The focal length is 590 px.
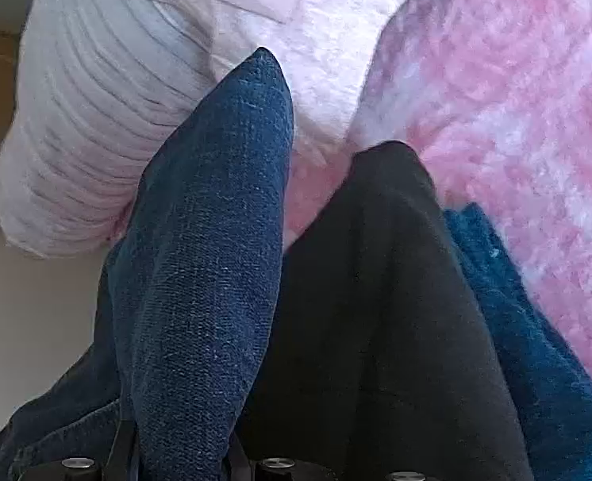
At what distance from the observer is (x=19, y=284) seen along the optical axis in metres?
1.48

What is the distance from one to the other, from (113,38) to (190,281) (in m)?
0.44

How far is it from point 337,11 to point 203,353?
0.29 meters

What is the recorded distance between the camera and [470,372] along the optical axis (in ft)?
0.68

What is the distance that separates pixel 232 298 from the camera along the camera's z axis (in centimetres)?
12.1

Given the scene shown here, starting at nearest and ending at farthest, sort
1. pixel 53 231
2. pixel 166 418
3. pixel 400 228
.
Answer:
1. pixel 166 418
2. pixel 400 228
3. pixel 53 231

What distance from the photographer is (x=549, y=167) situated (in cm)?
29.9

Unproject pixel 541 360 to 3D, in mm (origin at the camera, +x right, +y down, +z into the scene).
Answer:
(104, 46, 227)

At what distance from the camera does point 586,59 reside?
290 millimetres

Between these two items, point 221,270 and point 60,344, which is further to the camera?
point 60,344

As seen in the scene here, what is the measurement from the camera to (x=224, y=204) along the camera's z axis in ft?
0.43

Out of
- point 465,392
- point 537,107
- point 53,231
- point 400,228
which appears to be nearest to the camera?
point 465,392

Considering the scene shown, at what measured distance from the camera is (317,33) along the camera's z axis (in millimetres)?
356

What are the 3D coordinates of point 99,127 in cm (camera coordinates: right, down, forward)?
(-18.0, -10.9, 52.5)

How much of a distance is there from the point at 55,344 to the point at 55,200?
3.328 ft

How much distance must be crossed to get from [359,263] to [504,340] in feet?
0.23

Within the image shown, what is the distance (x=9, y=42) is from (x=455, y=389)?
2143 millimetres

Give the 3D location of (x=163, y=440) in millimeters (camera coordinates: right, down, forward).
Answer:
(-24, 37, 104)

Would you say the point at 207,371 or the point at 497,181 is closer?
the point at 207,371

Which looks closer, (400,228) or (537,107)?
(400,228)

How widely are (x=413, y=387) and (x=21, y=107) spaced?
1.797 ft

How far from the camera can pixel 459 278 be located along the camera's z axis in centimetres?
23.3

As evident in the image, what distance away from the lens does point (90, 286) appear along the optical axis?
5.373 feet
